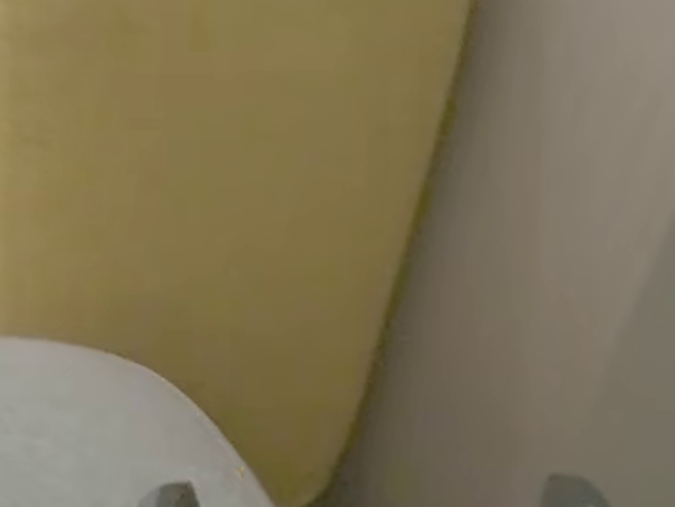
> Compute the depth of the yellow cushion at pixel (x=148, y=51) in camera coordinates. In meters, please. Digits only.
0.508
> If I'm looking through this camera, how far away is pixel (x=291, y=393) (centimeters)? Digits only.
67.7
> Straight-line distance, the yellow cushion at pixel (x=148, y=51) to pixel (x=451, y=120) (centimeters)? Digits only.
22.7
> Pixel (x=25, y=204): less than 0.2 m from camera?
No
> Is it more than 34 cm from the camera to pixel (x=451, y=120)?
Yes
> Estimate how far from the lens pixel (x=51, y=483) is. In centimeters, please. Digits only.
33.8
